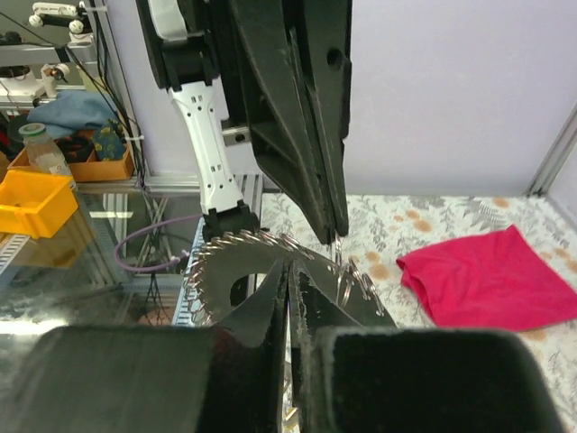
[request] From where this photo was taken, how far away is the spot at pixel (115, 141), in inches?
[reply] 34.7in
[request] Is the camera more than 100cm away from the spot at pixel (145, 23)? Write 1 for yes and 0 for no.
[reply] 0
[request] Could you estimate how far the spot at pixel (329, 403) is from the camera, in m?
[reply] 0.031m
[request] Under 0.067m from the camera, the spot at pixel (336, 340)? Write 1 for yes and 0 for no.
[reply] 1
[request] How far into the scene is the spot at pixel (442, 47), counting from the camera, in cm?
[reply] 70.6cm
